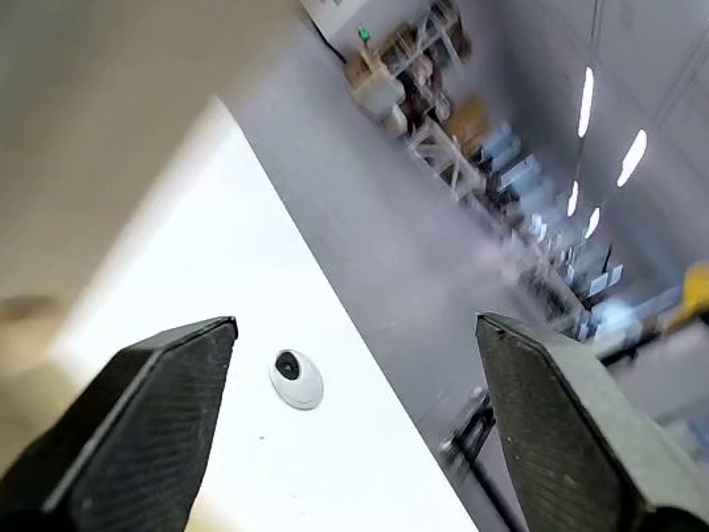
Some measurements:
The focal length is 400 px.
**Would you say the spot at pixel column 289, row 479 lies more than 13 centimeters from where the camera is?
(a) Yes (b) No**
a

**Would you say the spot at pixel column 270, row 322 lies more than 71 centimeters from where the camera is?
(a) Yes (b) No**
b

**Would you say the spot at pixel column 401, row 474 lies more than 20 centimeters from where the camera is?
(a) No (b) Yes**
b

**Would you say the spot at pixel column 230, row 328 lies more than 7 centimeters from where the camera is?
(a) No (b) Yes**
b

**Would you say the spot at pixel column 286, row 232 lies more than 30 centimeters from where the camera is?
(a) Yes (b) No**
a

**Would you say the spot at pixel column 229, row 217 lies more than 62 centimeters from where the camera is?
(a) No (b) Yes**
a

